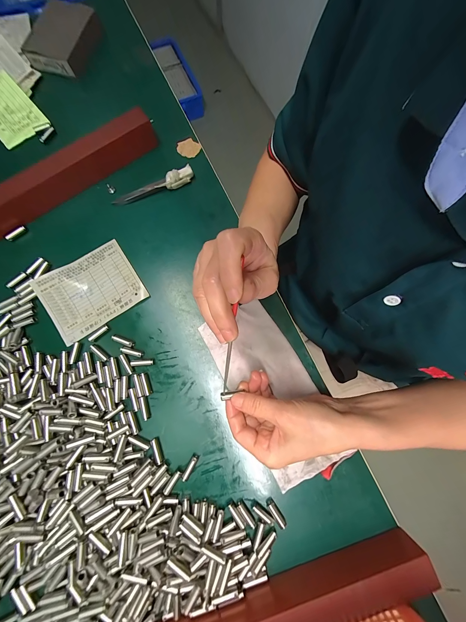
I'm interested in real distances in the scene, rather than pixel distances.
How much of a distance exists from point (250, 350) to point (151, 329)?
0.12 metres

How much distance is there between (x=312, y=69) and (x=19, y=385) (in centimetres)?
41.7

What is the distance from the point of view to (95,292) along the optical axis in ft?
0.96

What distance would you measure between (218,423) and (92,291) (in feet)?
0.70

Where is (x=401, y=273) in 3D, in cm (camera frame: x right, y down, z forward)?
(11.0, -2.4, 15.6)

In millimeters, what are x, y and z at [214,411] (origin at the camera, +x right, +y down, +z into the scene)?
(-21, 112, 265)

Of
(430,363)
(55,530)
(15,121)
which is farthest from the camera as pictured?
(15,121)

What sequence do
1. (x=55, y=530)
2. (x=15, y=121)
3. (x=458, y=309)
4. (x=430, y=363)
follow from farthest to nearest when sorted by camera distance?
(x=15, y=121) > (x=55, y=530) > (x=430, y=363) > (x=458, y=309)

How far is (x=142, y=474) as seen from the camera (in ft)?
0.80

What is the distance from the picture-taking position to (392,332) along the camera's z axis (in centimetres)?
19.4

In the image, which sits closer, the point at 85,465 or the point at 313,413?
the point at 313,413

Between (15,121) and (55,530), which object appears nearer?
(55,530)

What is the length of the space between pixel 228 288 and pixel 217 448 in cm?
19.4

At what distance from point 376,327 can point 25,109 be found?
0.52 metres

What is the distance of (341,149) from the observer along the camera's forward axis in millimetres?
175

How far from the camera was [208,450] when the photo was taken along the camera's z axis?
258mm

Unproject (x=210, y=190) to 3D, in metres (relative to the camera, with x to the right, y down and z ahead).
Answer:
(-0.030, -0.160, 0.323)

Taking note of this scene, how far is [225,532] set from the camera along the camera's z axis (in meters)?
0.23

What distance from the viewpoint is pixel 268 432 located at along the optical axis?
0.22 metres

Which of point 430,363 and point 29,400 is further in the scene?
point 29,400

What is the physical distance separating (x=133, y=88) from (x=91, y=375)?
1.414 ft

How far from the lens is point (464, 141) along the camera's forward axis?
0.370 feet

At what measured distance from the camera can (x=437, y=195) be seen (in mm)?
124
